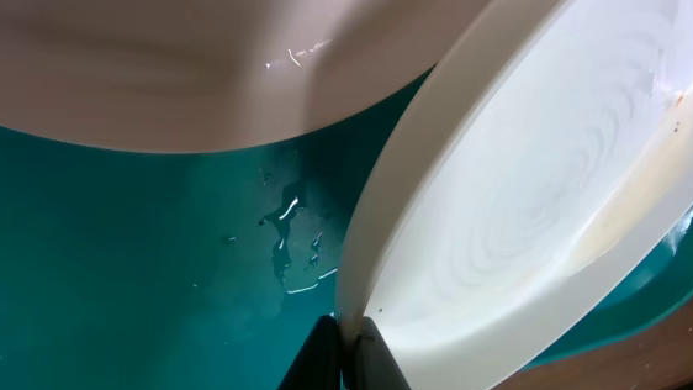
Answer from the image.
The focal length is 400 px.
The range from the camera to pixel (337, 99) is 112 mm.
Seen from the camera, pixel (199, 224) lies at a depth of 141 mm.
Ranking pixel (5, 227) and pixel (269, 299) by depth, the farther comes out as pixel (269, 299).
